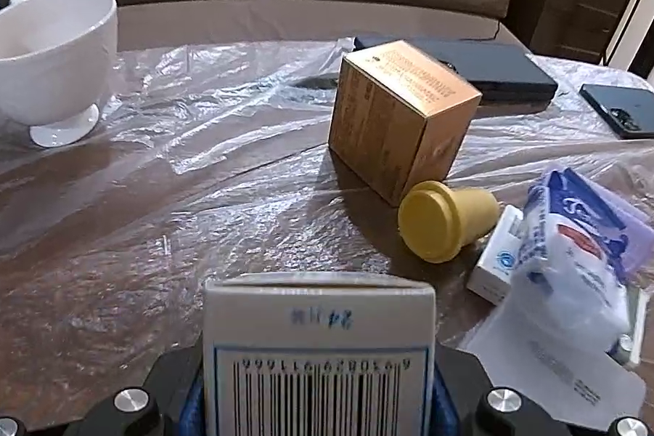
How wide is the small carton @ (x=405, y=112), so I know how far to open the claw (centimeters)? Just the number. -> 7.0
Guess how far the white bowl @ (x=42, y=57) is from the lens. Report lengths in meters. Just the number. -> 0.167
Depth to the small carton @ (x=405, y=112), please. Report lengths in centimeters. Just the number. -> 19.0
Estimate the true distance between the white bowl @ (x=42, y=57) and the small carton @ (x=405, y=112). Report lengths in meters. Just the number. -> 0.167
